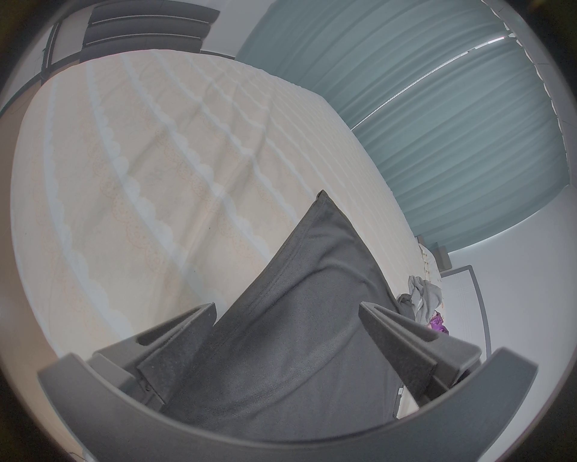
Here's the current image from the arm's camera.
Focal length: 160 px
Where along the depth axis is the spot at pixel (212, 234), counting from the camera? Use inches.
5.7
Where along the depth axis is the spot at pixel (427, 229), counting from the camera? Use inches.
52.9
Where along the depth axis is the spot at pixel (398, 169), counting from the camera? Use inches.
47.0
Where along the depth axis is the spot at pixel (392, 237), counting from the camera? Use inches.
21.9
